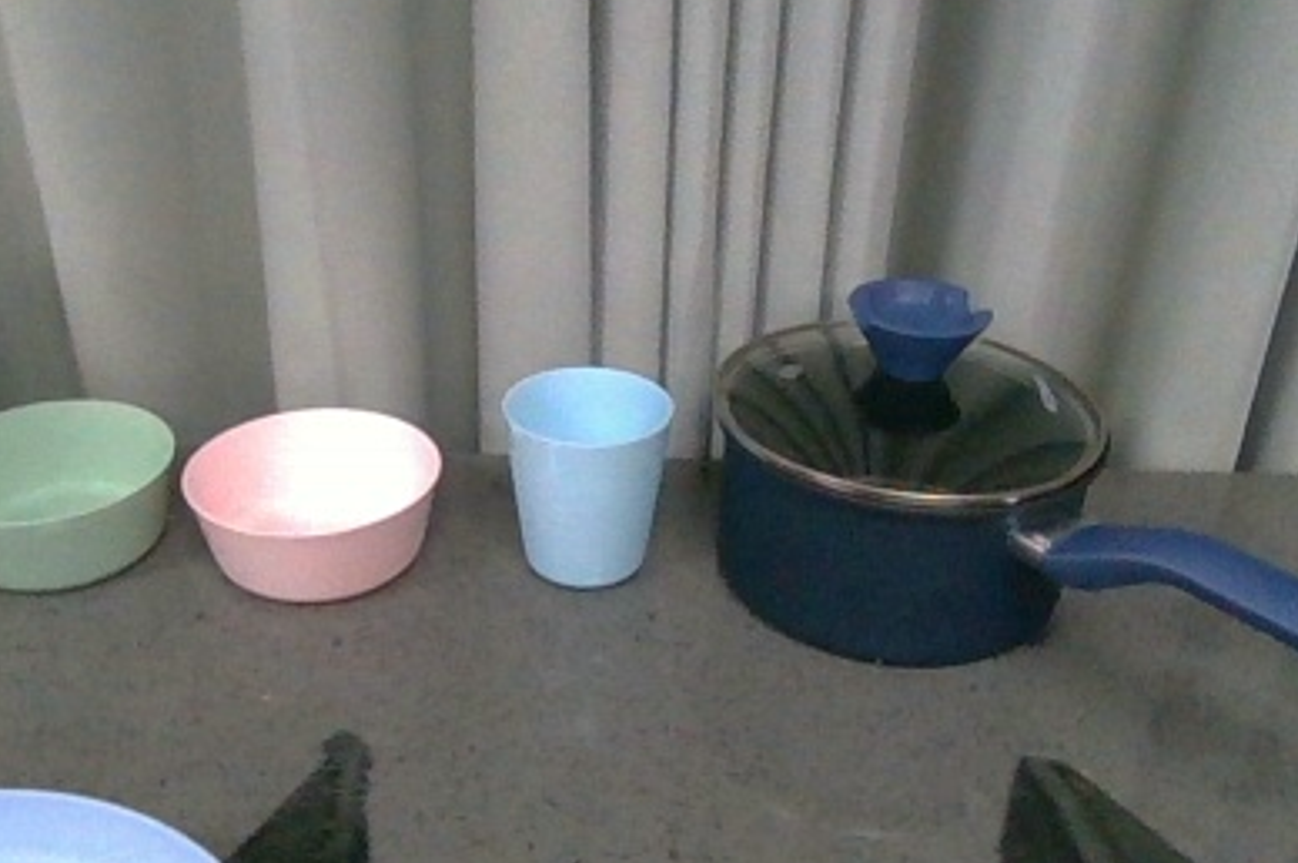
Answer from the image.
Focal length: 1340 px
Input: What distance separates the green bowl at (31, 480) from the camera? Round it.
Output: about 66 centimeters
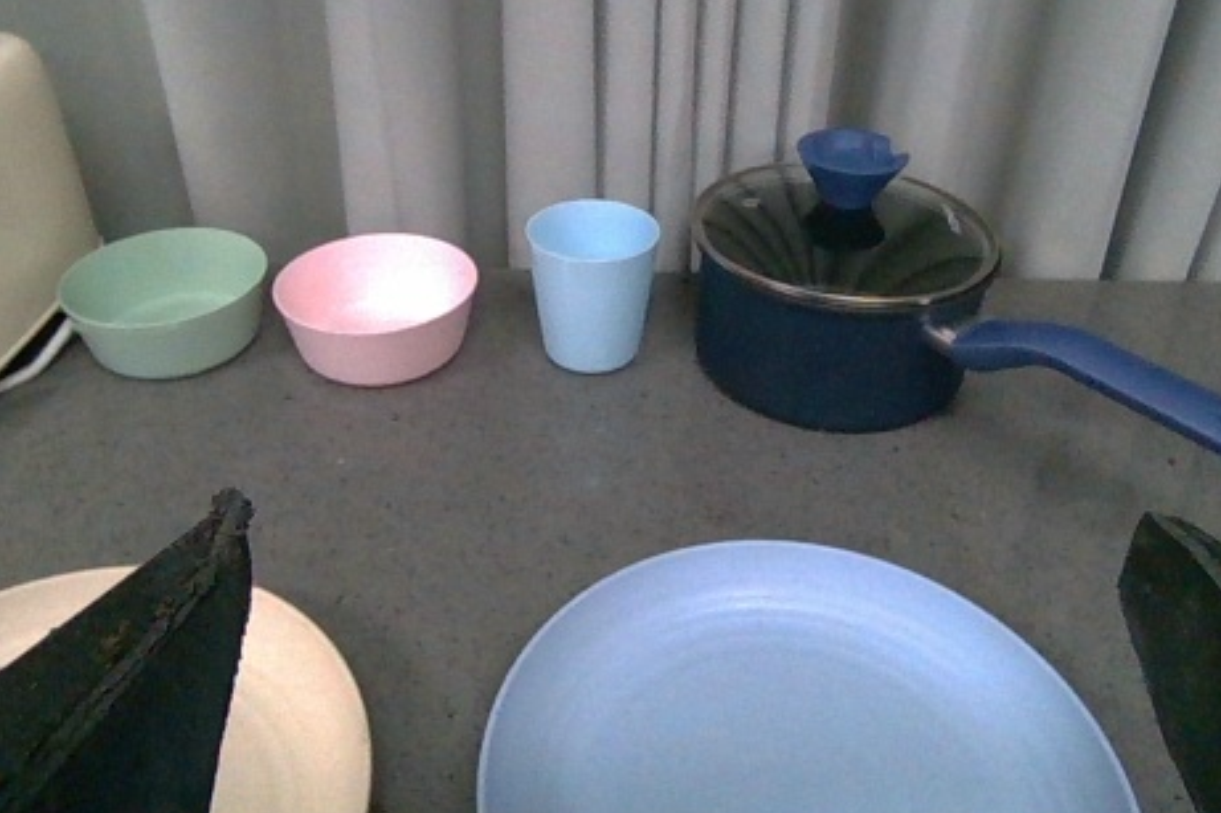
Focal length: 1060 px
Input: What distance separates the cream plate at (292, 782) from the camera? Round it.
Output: about 37 centimeters
